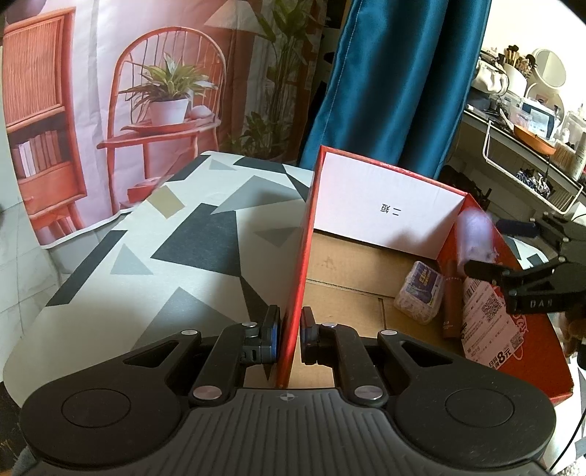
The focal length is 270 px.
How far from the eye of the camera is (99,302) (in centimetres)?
23.3

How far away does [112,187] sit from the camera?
2.459 feet

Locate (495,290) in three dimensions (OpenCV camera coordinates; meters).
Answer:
(0.221, 0.047, 0.229)

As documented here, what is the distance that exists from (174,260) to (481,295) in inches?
14.18

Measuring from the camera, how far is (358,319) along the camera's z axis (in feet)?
0.933

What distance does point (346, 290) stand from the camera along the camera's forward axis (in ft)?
1.045

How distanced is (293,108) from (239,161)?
0.789 m

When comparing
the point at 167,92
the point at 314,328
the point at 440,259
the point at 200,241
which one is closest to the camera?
the point at 314,328

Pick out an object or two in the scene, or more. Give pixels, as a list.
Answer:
- red box (298, 256)

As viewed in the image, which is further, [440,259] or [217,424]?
[440,259]

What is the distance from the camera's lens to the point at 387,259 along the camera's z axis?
1.219ft

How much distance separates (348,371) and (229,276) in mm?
250

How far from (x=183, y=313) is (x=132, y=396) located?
212mm

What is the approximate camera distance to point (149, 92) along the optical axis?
26.27 inches

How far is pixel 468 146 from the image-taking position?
1043mm

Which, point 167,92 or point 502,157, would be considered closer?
point 502,157

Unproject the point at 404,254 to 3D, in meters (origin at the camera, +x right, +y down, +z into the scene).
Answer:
(0.175, 0.011, 0.388)

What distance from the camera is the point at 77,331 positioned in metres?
0.200
